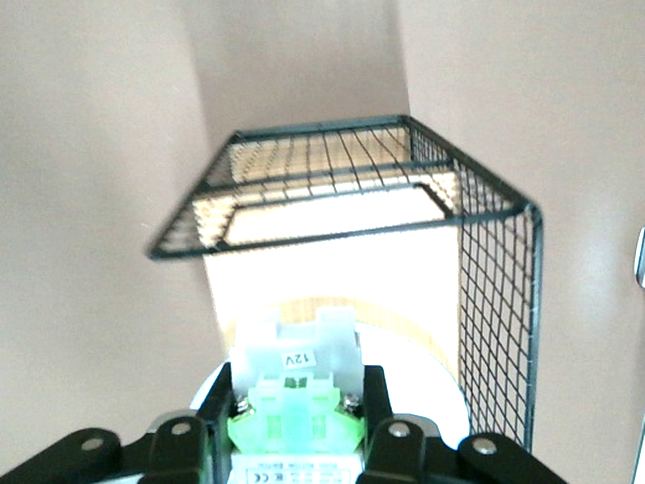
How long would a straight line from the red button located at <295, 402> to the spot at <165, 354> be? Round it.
Straight line: 40 centimeters.
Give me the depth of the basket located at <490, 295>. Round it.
Looks like 49 centimeters.
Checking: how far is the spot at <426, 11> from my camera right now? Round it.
I'd say 38 centimeters.
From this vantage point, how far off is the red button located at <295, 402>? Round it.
It's about 13 centimeters away.
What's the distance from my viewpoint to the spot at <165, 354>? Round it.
It's roughly 50 centimeters from the lens.
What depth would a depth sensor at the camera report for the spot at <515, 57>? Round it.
40 centimeters.
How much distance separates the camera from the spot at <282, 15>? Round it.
The camera is 38 centimeters from the spot at <282, 15>.
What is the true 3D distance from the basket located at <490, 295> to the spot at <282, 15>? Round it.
approx 33 centimeters
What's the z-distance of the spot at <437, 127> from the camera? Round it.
It's 42 centimeters away.
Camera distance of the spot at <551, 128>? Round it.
Looks like 42 centimeters.
